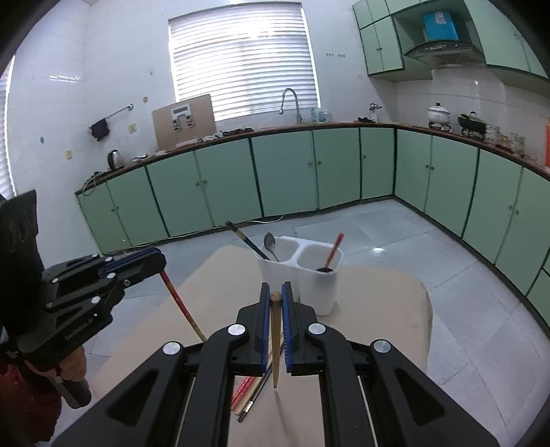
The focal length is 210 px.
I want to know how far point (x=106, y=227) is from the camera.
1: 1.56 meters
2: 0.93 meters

1

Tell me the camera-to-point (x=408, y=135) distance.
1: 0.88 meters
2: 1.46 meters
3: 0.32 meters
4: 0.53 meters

2

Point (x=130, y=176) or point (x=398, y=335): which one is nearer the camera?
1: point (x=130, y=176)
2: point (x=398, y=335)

2

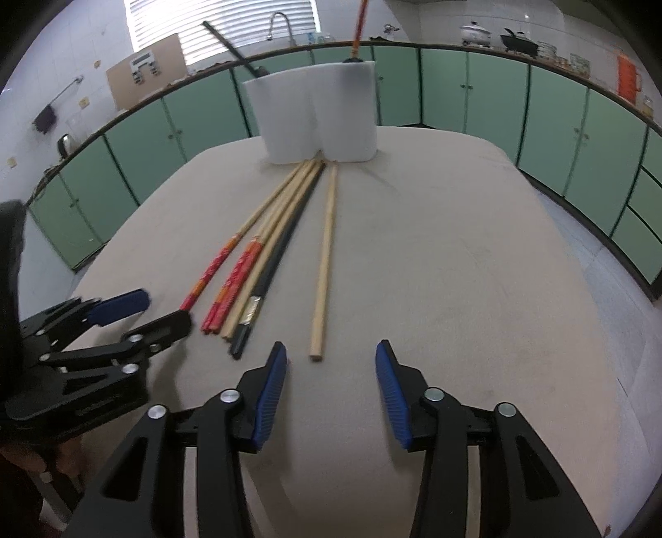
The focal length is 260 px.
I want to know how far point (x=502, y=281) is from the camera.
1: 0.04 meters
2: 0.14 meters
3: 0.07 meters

2

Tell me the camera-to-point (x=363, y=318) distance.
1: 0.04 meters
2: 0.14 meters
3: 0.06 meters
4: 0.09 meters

2

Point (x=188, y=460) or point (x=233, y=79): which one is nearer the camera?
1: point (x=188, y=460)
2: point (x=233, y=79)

1

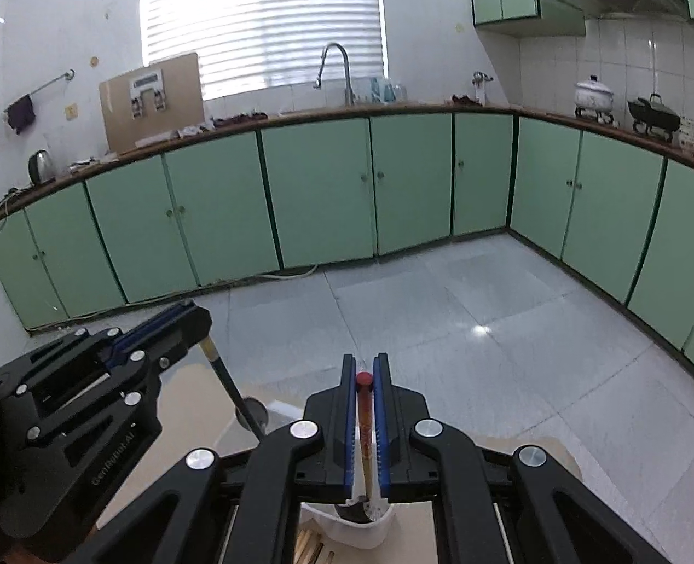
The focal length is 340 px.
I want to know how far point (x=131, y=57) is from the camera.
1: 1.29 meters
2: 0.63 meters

1

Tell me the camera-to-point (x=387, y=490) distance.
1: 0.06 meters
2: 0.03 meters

1

